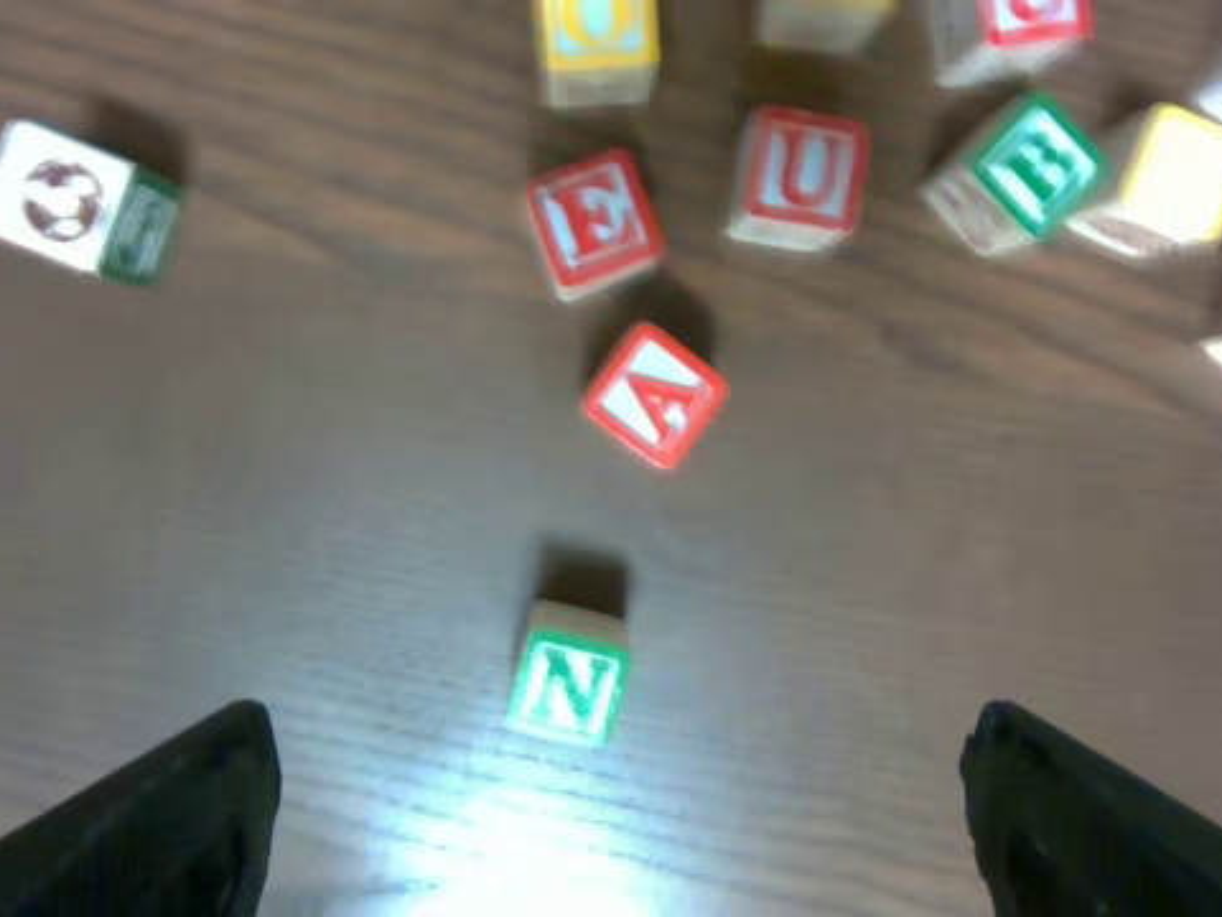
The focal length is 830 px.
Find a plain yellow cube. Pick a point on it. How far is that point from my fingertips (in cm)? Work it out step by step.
Where the fingertips would meet: at (606, 752), depth ≈ 9.5 cm
Plain yellow cube: at (1179, 174), depth ≈ 22.7 cm
Forward = object depth − fingertip depth = 22.7 − 9.5 = 13.2 cm
Right of the fingertips ≈ 15.8 cm
Down from the fingertips ≈ -11.3 cm
Straight-line distance = √(forward² + right² + down²) = √(13.2² + 15.8² + (-11.3)²) = 23.5 cm
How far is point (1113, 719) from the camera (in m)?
0.271
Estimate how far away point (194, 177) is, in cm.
24.0
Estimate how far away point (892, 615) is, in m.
0.263
